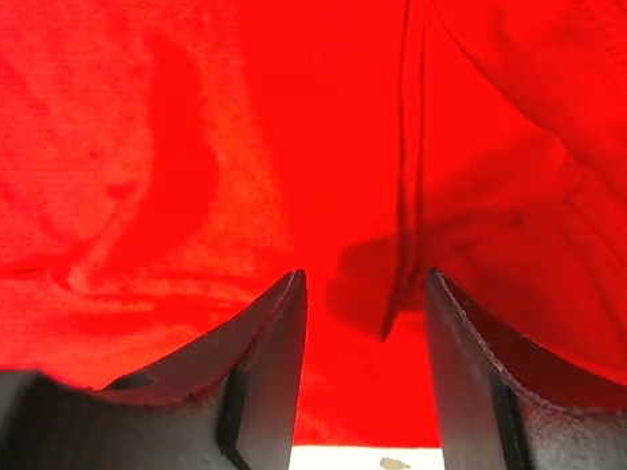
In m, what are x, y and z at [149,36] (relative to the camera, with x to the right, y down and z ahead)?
(-0.051, -0.062, 0.168)

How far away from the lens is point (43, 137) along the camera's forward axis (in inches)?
8.37

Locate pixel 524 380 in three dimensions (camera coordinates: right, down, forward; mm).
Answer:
(31, 21, 74)

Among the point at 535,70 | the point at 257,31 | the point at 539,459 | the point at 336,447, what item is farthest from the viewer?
the point at 336,447

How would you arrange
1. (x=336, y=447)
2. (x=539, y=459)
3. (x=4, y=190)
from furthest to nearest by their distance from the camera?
(x=4, y=190), (x=336, y=447), (x=539, y=459)

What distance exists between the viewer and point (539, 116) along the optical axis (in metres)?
0.125

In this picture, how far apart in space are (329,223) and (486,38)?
70 millimetres

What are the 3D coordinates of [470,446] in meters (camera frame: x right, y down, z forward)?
(0.025, 0.034, 0.083)

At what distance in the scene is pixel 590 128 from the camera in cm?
12.1

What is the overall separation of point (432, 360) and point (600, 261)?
0.053 meters

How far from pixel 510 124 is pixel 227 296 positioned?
116 mm

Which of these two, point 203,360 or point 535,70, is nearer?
point 203,360

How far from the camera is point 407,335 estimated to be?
0.170 metres

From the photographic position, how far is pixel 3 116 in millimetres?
218

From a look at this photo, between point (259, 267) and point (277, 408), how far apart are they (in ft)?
0.276

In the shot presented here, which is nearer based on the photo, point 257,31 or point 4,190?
point 257,31

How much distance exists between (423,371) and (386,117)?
0.084 meters

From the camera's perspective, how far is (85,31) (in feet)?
0.590

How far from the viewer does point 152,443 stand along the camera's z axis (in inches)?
2.01

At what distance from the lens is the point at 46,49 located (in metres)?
0.192

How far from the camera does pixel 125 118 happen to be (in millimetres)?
188

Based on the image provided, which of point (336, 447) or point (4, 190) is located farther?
point (4, 190)

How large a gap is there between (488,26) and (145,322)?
166 mm
